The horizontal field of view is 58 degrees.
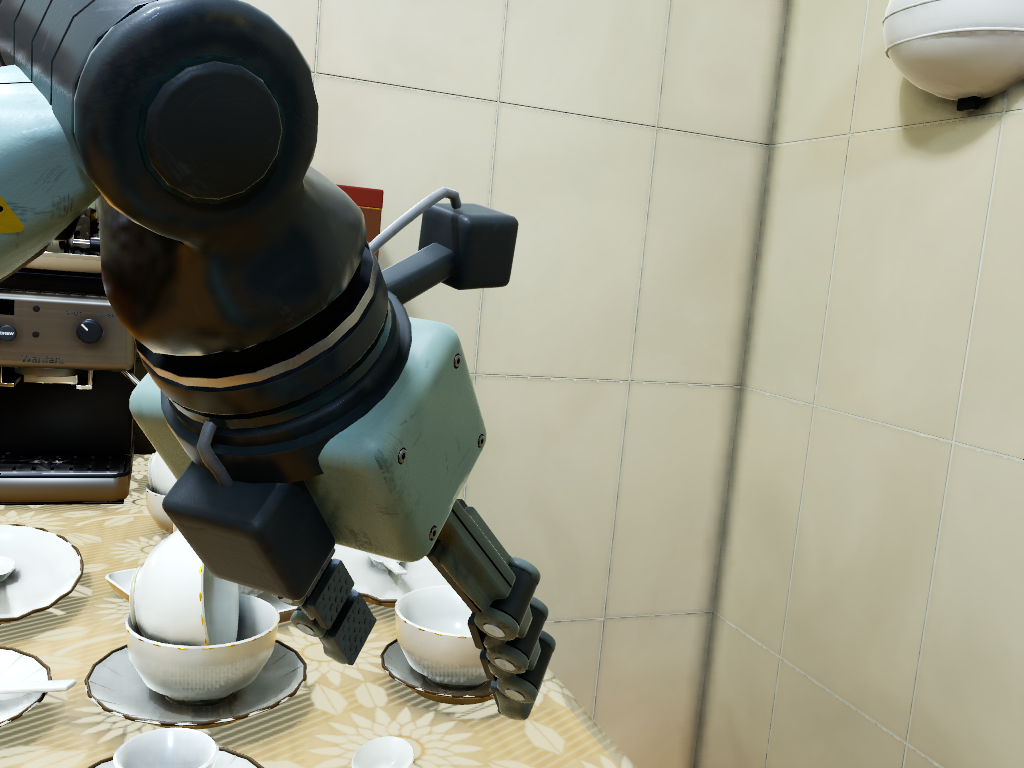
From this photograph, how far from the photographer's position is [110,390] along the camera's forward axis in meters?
1.190

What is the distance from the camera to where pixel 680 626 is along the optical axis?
5.771ft

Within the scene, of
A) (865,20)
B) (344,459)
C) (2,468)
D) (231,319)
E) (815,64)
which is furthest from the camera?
(815,64)

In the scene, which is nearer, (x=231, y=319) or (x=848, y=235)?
(x=231, y=319)

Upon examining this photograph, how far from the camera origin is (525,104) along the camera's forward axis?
1.494 meters

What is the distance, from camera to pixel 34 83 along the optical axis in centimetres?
17.7

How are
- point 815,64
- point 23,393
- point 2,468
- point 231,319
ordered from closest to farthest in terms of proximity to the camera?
point 231,319 → point 2,468 → point 23,393 → point 815,64

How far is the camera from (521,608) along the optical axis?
0.984 ft

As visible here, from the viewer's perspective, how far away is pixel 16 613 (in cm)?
76.4

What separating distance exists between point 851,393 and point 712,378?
0.980 ft

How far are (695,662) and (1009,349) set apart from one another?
34.69 inches

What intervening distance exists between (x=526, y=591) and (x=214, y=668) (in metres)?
0.389

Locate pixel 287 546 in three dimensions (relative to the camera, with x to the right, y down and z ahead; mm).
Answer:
(-58, 42, 237)

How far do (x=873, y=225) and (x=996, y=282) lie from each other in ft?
0.824

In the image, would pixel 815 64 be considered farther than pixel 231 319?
Yes

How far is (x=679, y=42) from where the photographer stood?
61.98 inches

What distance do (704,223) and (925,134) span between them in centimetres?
41.0

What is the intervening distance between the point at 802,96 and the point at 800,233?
0.779 ft

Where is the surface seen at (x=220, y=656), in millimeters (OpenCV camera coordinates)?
(-193, 181, 613)

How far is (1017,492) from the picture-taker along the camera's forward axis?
116.9 centimetres

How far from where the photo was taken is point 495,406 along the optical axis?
1.555 m

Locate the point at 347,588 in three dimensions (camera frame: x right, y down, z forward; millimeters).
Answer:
(-66, 82, 370)

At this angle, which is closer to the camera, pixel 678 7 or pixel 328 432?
pixel 328 432
